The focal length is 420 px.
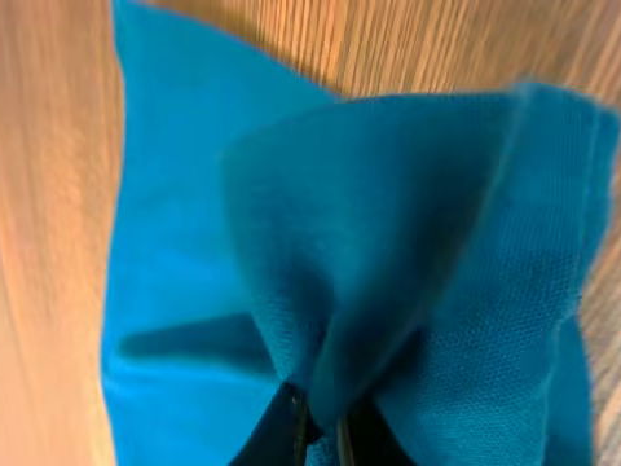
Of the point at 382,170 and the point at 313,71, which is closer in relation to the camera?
the point at 382,170

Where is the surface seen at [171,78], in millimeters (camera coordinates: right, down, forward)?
(-65, -73, 201)

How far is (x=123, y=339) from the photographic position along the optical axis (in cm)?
30.3

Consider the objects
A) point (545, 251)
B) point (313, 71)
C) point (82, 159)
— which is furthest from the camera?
point (82, 159)

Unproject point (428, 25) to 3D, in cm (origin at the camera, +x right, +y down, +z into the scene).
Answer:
(3.8, -6.7, 13.2)

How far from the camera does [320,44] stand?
15.7cm

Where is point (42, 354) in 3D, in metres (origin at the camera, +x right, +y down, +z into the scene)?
(-0.283, 0.128, 0.454)

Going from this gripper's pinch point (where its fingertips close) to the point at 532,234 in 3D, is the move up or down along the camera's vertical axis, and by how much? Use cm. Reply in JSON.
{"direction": "up", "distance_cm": 3.4}

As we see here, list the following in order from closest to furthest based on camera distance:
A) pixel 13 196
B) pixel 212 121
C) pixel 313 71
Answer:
pixel 313 71, pixel 212 121, pixel 13 196

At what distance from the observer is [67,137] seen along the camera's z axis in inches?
11.59

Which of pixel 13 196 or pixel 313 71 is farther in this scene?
pixel 13 196

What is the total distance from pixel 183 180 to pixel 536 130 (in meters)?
0.162

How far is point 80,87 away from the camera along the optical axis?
0.268 metres

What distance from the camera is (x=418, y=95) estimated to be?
0.422 ft

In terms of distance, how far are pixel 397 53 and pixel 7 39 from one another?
30.8cm

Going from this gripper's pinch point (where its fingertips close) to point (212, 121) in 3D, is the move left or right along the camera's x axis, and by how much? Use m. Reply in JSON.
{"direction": "left", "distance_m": 0.049}

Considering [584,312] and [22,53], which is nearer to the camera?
[584,312]

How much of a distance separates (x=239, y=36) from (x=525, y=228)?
0.138 metres

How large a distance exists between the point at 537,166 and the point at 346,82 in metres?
0.076

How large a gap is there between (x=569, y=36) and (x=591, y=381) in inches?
4.18

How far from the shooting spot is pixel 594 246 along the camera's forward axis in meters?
0.116

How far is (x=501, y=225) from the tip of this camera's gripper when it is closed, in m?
0.065

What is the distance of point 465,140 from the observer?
12.2 centimetres

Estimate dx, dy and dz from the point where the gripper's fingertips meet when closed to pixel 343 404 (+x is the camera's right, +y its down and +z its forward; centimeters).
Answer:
(0.2, -0.5, -2.2)

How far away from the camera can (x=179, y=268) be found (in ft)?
0.793

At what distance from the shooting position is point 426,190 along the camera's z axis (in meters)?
0.129
